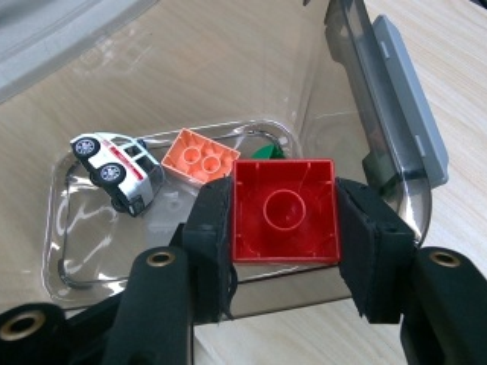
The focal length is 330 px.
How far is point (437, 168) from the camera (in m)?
0.13
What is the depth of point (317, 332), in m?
0.21
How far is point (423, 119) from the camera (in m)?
0.14
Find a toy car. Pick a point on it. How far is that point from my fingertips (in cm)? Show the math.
Where the fingertips would meet: at (281, 201), depth ≈ 11.2 cm
Toy car: at (124, 169), depth ≈ 21.2 cm
Forward = object depth - fingertip depth = 21.2 - 11.2 = 10.0 cm
Right of the fingertips ≈ -9.3 cm
Down from the fingertips ≈ -1.5 cm
Total distance = sqrt(forward^2 + right^2 + down^2) = sqrt(10.0^2 + (-9.3)^2 + (-1.5)^2) = 13.7 cm
